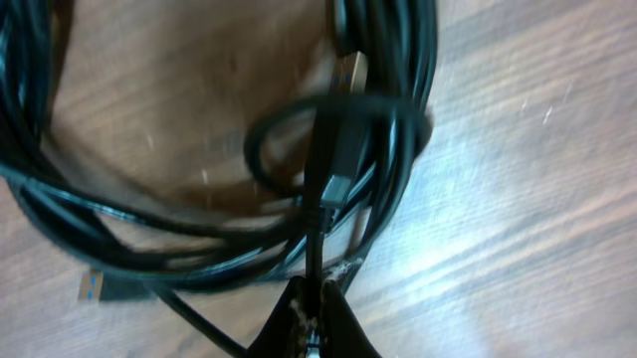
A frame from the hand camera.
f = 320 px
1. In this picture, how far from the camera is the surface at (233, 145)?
4.7 in.
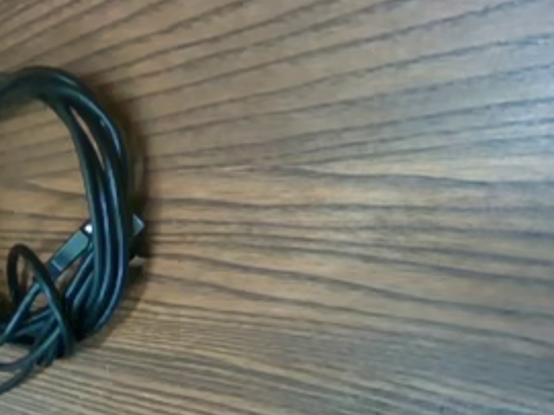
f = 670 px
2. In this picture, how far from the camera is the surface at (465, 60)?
7.7 in.
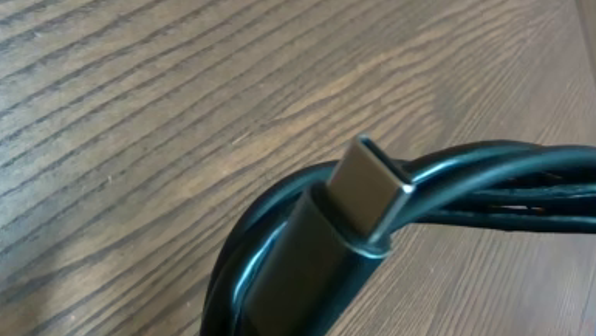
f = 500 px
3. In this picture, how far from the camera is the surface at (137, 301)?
6.6 in.
